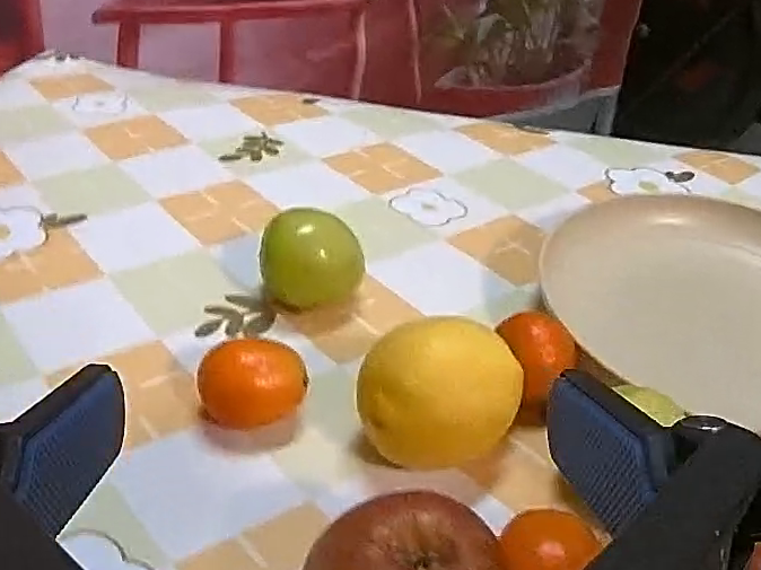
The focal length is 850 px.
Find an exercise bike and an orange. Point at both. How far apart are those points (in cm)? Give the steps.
Exercise bike: pixel (716, 68), depth ≈ 140.1 cm
Orange: pixel (251, 378), depth ≈ 30.5 cm
Gap across the image ≈ 77.1 cm
Depth gap = 140.1 - 30.5 = 109.6 cm
Distance = √(gap across the image² + depth gap²) = √(77.1² + 109.6²) = 134.0 cm
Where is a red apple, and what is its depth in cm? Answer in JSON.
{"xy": [414, 552], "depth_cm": 20.8}
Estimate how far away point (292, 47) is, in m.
1.047
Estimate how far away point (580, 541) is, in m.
0.240
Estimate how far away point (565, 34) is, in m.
1.330
